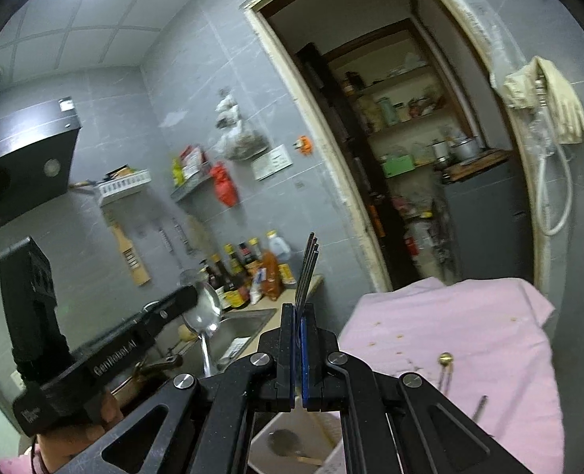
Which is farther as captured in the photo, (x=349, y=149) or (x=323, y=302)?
(x=349, y=149)

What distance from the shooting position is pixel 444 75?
1.28 m

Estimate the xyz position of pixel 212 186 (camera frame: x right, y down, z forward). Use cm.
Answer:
(-38.1, -24.5, 111.3)

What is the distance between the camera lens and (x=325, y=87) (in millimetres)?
1457

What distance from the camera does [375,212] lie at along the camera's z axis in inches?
63.42

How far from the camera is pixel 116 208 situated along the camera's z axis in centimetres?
85.9

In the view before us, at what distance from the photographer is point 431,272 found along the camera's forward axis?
1610mm

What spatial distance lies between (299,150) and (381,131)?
128.1 centimetres

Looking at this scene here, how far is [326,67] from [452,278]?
1807 mm

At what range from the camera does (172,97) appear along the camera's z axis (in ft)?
3.34

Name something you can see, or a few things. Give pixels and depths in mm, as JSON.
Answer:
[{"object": "pink-clothed table", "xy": [469, 330], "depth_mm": 378}, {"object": "fork", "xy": [308, 268], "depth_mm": 119}]

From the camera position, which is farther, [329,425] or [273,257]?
[273,257]

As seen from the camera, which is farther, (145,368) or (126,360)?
(145,368)

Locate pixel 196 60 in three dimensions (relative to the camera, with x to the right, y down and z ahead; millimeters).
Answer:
(-453, -852, 877)

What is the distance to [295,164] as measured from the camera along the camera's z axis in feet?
2.91

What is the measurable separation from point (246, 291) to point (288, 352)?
101.9 centimetres

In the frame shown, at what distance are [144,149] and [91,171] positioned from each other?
32.1 centimetres

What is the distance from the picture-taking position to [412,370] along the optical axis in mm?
376
